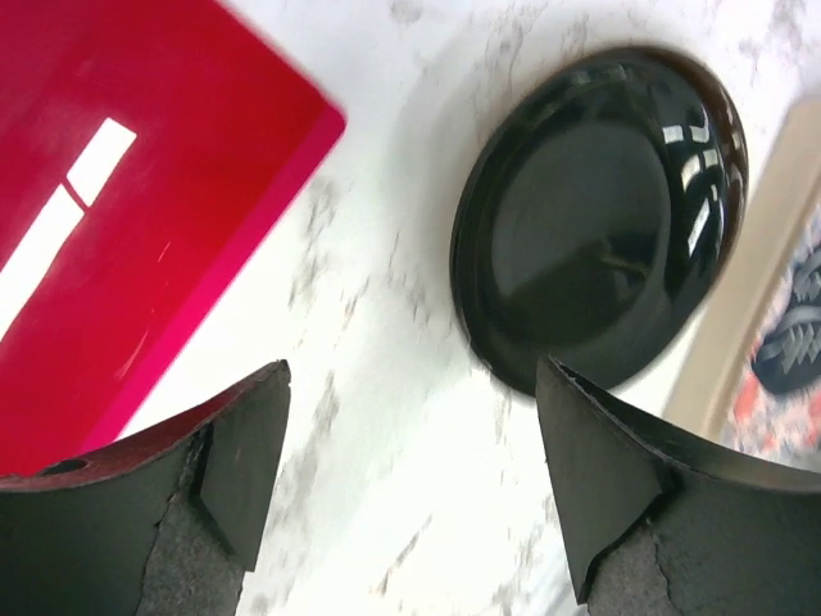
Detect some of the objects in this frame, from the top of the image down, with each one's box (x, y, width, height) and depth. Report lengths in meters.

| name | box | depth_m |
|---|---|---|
| red box | [0, 0, 344, 475] | 0.171 |
| black plate | [450, 47, 298, 348] | 0.224 |
| beige tray | [663, 96, 158, 345] | 0.255 |

